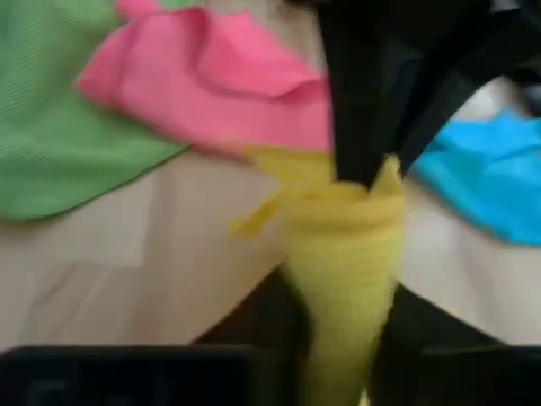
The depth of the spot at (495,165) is 0.367 meters.
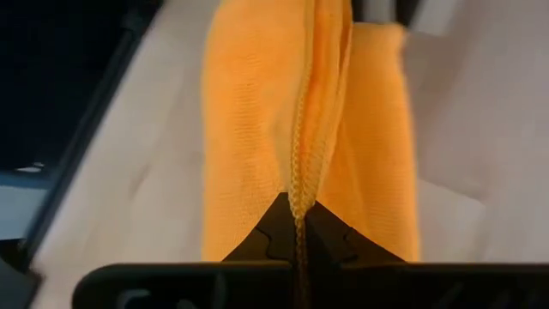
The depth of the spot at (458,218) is 0.136 meters.
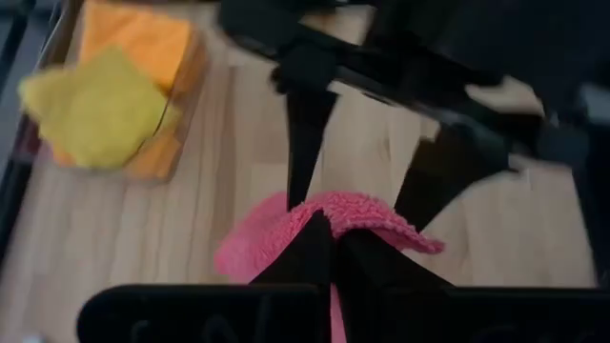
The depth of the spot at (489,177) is 0.152 meters.
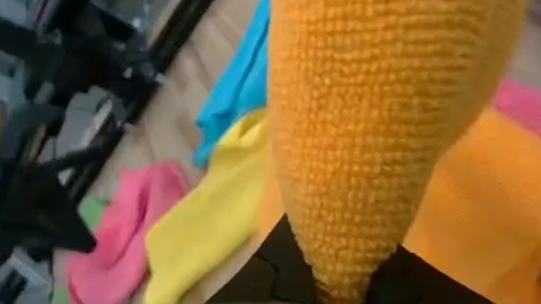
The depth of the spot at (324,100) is 0.073 meters.
